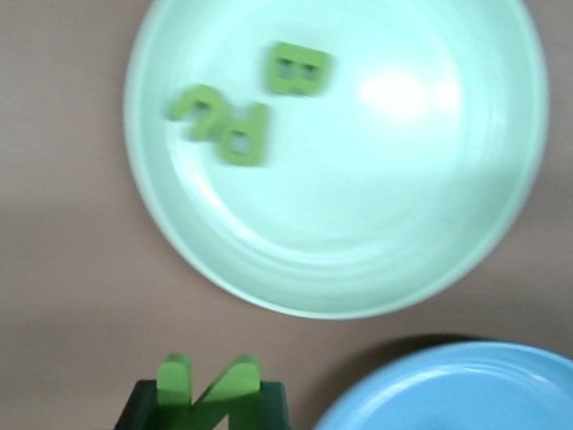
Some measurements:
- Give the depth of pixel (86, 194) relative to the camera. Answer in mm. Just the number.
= 273
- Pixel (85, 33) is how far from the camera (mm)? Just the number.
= 263
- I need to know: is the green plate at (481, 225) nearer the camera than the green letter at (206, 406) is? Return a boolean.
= false
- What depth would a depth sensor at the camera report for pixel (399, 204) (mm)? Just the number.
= 280
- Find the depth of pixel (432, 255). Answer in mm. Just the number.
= 275
